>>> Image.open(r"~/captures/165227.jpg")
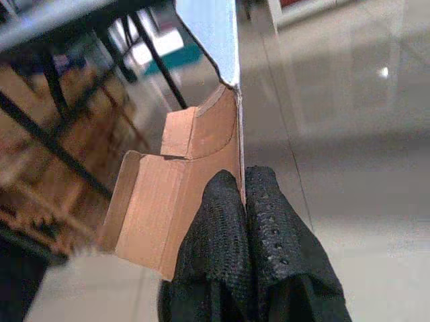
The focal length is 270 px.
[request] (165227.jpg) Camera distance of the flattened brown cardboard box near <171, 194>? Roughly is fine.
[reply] 21 centimetres
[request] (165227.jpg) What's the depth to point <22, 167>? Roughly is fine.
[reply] 72 centimetres
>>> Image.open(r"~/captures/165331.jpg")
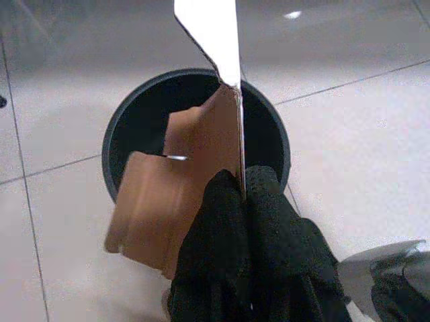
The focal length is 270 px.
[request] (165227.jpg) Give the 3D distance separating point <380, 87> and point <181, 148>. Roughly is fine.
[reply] 103 centimetres
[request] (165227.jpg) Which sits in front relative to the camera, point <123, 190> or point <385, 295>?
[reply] Point <123, 190>
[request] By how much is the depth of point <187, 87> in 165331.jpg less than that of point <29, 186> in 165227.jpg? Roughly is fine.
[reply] 35 centimetres
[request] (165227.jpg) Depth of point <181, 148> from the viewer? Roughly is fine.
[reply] 22 centimetres
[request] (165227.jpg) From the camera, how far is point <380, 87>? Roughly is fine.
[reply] 99 centimetres
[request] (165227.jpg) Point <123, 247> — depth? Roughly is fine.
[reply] 21 centimetres
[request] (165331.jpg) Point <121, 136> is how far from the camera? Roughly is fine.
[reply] 38 centimetres
